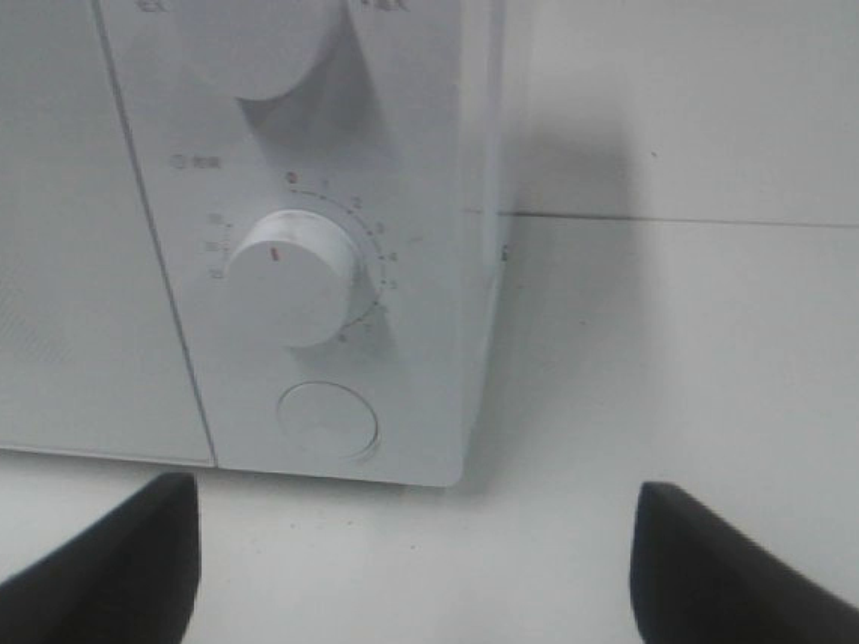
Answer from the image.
fingertip proximity the timer knob at [297, 270] or the round button at [327, 420]: The timer knob.
